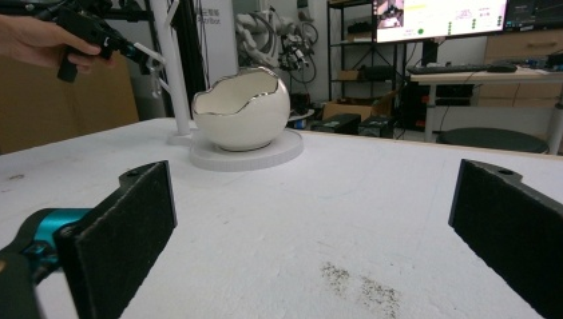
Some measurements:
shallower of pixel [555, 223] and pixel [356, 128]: Pixel [555, 223].
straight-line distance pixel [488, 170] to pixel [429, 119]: 1.71 m.
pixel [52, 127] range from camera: 1.64 m.
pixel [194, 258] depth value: 0.21 m.
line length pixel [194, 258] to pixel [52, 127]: 1.91 m.
